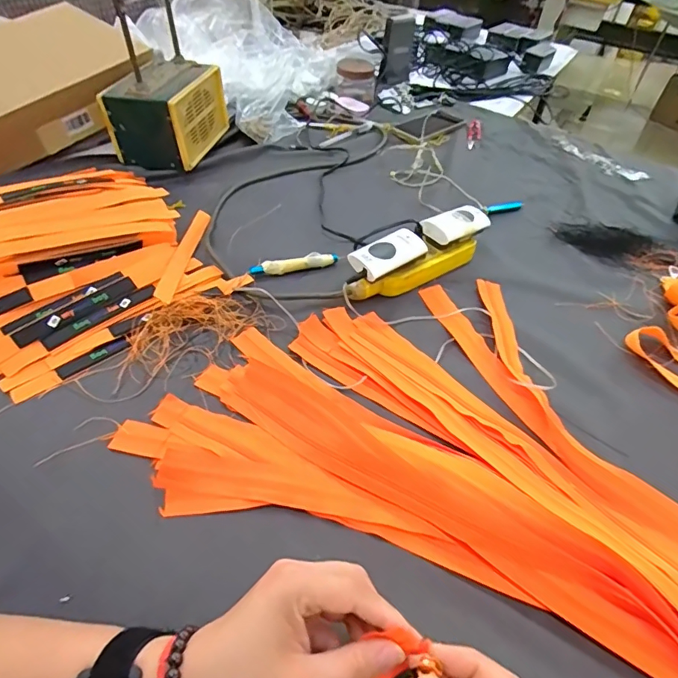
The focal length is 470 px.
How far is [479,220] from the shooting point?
2.163ft

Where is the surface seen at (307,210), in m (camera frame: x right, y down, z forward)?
(-0.050, -0.204, 0.746)

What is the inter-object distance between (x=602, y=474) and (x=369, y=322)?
0.29 m

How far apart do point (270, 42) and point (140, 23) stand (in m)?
0.27

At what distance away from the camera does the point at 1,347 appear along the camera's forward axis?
492 mm

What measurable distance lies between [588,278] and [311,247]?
397 millimetres

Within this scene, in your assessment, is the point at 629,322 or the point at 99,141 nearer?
the point at 629,322

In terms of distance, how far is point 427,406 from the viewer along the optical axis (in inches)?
19.21

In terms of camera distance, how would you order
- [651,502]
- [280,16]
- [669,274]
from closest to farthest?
[651,502] → [669,274] → [280,16]

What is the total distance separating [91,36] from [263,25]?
0.38 meters

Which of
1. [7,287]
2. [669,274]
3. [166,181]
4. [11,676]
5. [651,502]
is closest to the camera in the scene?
[11,676]

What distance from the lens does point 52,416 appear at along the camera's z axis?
461 mm

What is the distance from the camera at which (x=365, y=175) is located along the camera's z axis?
0.83 meters

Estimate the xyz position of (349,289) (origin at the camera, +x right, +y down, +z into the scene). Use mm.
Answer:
(13, -63, 600)

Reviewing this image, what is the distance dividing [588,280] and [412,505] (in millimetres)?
449

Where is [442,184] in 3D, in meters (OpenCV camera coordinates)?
(0.181, -0.271, 0.822)

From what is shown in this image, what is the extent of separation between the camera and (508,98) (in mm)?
1135

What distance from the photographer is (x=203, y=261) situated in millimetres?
636

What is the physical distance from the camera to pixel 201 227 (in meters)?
0.70

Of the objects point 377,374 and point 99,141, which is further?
point 99,141

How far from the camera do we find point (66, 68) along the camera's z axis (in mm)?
1076

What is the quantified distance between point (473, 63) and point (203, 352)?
44.20 inches

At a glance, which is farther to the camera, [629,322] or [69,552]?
[629,322]
